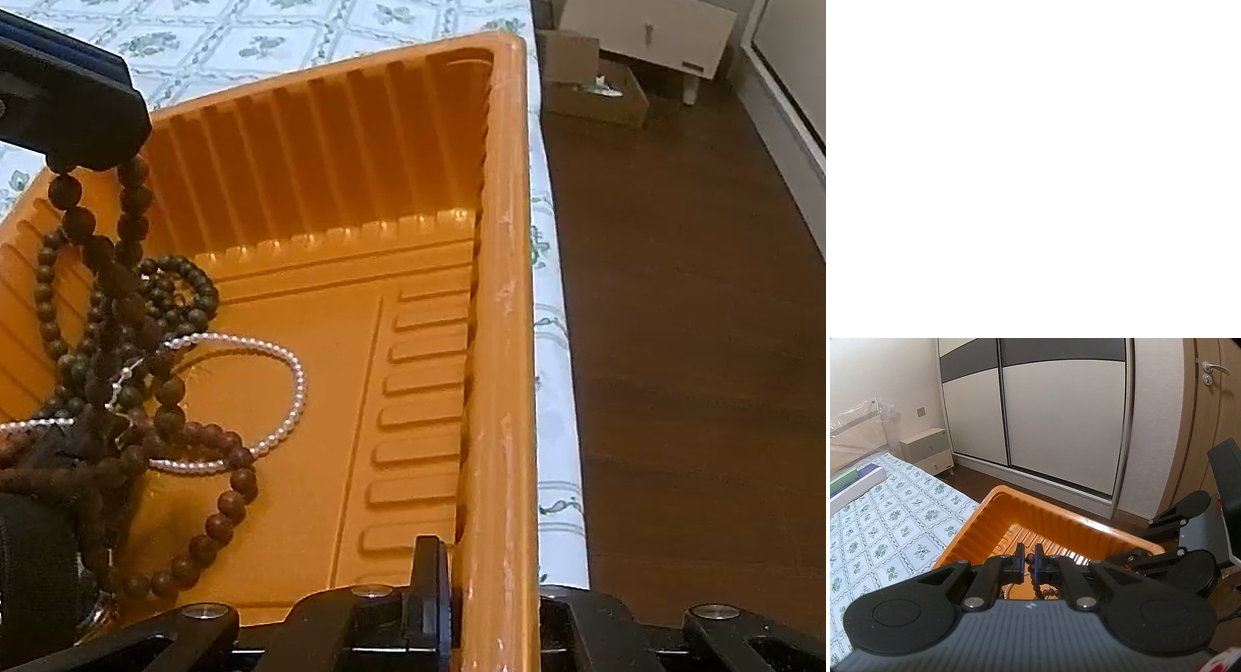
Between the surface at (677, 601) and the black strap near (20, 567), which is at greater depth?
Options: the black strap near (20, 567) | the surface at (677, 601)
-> the surface at (677, 601)
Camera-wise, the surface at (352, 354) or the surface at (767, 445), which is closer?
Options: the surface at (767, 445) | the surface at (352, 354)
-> the surface at (352, 354)
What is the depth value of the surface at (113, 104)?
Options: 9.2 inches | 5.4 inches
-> 5.4 inches
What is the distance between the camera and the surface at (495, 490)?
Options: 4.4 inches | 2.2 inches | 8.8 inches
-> 4.4 inches
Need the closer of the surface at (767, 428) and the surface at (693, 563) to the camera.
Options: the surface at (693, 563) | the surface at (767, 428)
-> the surface at (693, 563)
